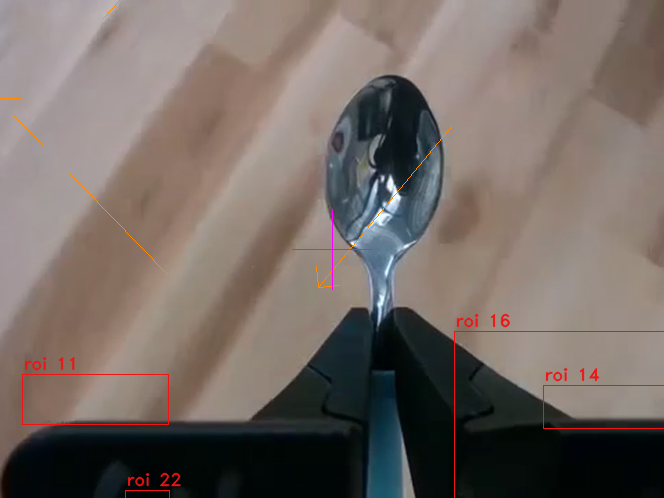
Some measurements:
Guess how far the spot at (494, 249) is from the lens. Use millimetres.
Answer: around 216 mm
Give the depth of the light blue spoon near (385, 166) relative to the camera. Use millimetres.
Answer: around 101 mm
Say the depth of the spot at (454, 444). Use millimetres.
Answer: around 60 mm
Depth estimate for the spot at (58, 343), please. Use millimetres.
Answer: around 192 mm
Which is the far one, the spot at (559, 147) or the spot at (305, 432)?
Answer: the spot at (559, 147)
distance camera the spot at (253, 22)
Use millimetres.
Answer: around 215 mm
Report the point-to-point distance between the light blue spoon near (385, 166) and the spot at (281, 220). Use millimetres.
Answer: around 111 mm
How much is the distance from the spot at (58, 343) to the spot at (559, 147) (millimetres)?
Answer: around 252 mm
